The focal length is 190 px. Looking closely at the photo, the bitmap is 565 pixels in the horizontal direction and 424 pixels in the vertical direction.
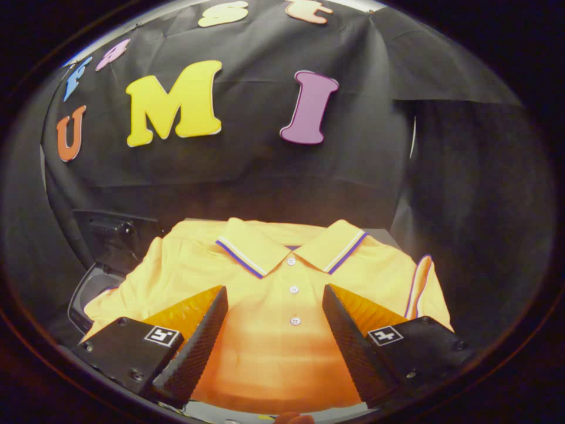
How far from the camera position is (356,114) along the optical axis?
48.8 cm

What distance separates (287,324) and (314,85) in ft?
2.07

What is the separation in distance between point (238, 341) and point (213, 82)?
66.3 centimetres

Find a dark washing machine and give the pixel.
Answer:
(93, 289)

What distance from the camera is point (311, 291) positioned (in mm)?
148

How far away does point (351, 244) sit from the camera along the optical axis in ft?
0.60

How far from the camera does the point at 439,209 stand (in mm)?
408

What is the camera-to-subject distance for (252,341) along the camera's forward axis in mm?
103

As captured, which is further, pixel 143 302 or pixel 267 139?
pixel 267 139

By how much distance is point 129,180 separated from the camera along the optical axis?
0.55 metres

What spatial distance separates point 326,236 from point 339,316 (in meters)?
0.11

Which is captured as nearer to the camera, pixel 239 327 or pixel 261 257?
pixel 239 327

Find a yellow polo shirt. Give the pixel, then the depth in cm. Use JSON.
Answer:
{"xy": [273, 276], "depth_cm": 16.7}

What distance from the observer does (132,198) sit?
58.2cm

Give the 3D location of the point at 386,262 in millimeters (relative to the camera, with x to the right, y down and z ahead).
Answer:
(111, 61, 173)

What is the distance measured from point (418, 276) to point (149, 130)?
786 mm

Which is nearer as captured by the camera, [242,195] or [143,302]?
[143,302]

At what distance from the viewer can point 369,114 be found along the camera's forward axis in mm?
484

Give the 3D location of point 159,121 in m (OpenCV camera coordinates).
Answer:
(-0.400, -0.344, 0.453)
